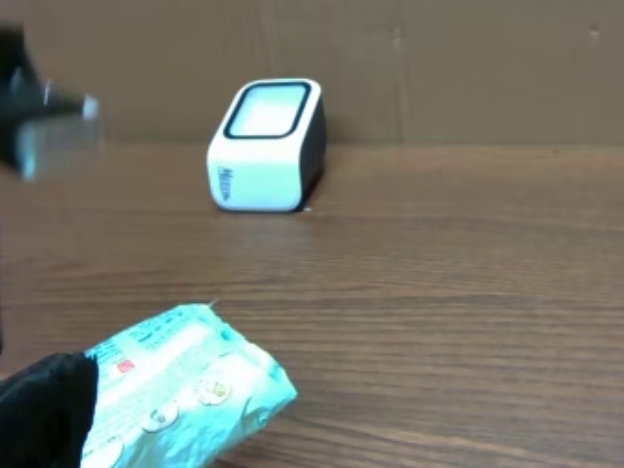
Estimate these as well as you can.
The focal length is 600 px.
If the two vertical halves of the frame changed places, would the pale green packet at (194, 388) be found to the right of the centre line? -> yes
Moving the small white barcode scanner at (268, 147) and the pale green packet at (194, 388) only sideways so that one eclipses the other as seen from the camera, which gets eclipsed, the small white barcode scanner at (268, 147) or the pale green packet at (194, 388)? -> the small white barcode scanner
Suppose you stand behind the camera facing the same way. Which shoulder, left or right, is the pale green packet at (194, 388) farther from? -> right
